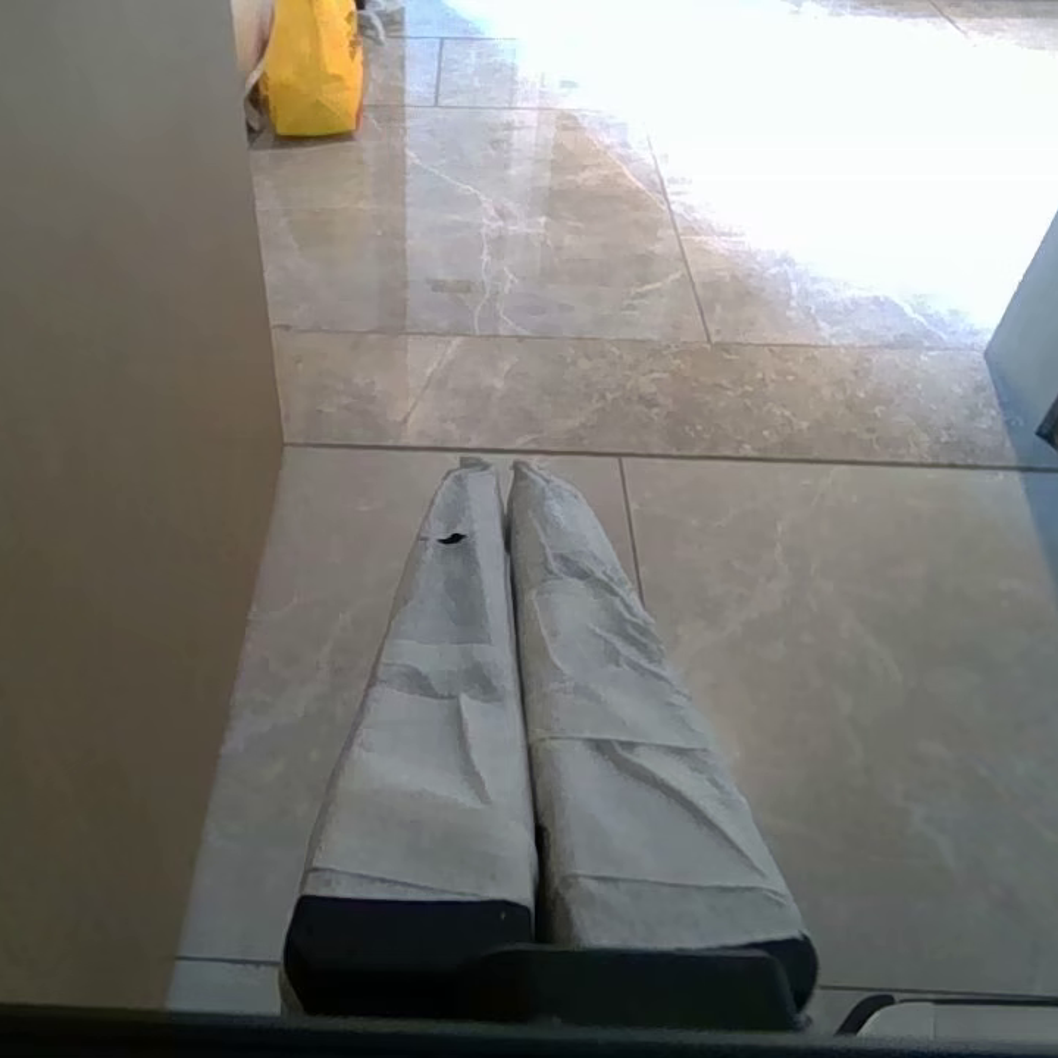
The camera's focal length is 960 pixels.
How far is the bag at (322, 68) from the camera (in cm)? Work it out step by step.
Real span ≈ 18.0 cm
Endpoints: (265, 68), (363, 68)
Span in pixels = 363 - 265 = 98 px
Distance = focal length * real span / span in pixels = 960 * 18.0 / 98 = 176.3 cm
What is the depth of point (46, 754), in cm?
47.7
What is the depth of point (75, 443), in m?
0.505
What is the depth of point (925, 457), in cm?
114.2
